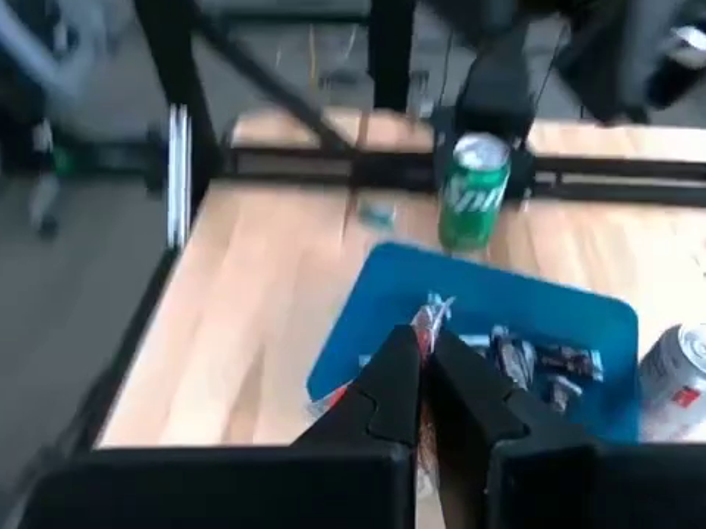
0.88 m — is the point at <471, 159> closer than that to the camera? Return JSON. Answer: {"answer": true}
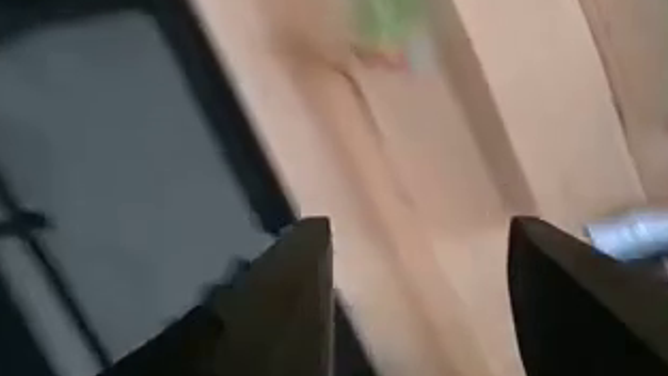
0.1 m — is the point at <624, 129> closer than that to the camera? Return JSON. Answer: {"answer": false}
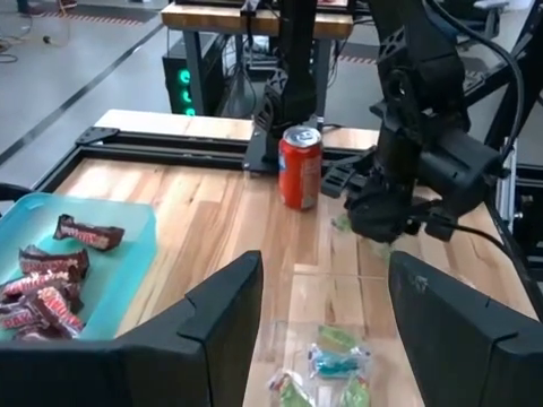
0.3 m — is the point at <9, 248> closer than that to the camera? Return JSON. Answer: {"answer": false}
